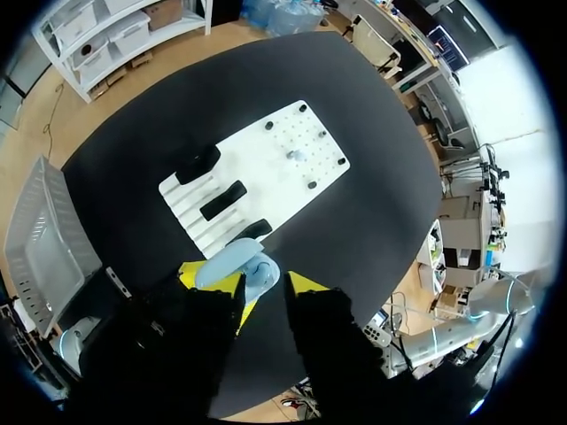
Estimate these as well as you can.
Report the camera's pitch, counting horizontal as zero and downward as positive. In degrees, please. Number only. 71
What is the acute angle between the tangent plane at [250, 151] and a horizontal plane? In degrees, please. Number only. 0
